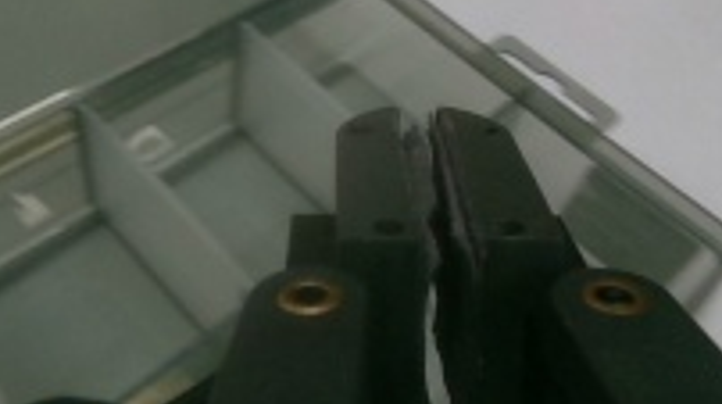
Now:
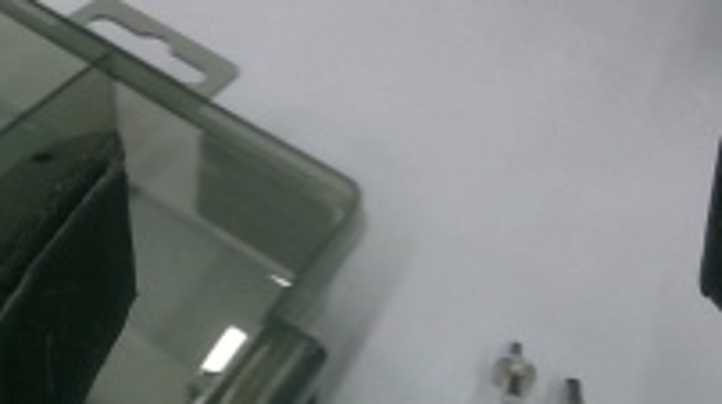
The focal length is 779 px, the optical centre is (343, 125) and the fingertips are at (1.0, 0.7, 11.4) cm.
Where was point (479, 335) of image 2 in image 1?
out of view
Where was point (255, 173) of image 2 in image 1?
[635, 206]
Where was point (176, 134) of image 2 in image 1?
[571, 162]
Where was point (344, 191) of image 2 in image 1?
[721, 236]
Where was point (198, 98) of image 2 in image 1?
[599, 135]
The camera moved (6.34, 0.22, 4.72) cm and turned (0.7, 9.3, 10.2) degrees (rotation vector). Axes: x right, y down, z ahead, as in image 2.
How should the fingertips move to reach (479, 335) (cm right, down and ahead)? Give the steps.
Match in image 1: out of view, so can't triangulate
Depth by eye ≈ 18.1 cm
Right of the camera = (x − centre x) × depth ÷ focal length = (479 − 343) × 18.1 ÷ 779 = 3.2 cm
Down from the camera = (y − centre y) × depth ÷ focal length = (335 − 125) × 18.1 ÷ 779 = 4.9 cm
From the fingertips = (right, down, depth) − fingertips = (3.2, 4.9, 18.1) − (1.0, 0.7, 11.4) = (2.2, 4.2, 6.7) cm
Between the fingers? no
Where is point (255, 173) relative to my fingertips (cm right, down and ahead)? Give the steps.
Match in image 1: (635, 206)
Lens distortion: small
Corrected for the turn = (635, 206) rotated by (-0.7, -9.3, -10.2) degrees = (509, 172)
Parallax in x = 509 − 255 = 254 px
Pixels from centre = 509 − 343 = 166 px
Depth = (focal length × move right − pixels from centre × move ahead) ÷ parallax = (779 × 6.34 − 166 × 4.72) ÷ 254 = (4938.86 − 783.52) ÷ 254 = 4155.34 ÷ 254 = 16.4 cm
Right of the camera = (x − centre x) × depth ÷ focal length = (255 − 343) × 16.4 ÷ 779 = -1.9 cm
Down from the camera = (y − centre y) × depth ÷ focal length = (173 − 125) × 16.4 ÷ 779 = 1.0 cm
From the fingertips = (right, down, depth) − fingertips = (-1.9, 1.0, 16.4) − (1.0, 0.7, 11.4) = (-2.9, 0.3, 5.0) cm
Between the fingers? no
